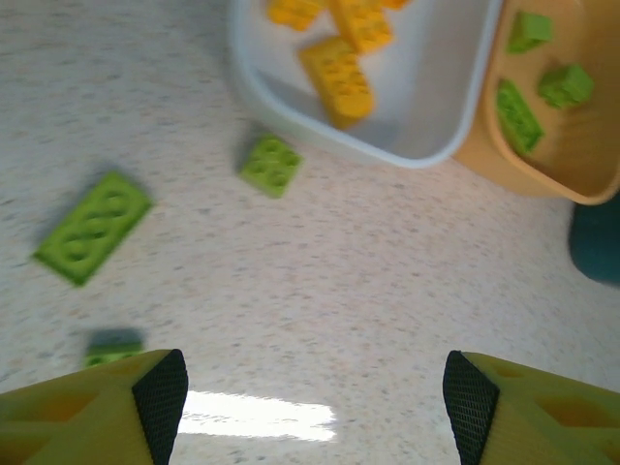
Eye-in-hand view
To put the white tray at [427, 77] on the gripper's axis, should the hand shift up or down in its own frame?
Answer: Up
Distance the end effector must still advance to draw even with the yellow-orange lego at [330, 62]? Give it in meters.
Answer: 0.214 meters
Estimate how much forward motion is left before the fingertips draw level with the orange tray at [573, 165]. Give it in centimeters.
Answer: 27.6 centimeters
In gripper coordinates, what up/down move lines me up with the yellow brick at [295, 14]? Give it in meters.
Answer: Up 0.089 meters
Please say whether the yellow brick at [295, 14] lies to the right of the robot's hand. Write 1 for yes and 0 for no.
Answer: 0
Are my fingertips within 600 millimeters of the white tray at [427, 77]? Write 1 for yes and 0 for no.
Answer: 1
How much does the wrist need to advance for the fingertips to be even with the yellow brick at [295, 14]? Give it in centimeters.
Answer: 22.2 centimeters
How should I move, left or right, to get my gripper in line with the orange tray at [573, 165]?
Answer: Right
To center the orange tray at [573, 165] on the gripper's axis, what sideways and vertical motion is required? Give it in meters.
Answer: Right 0.240 meters / down 0.030 meters
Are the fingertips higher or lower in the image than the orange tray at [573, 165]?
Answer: Lower
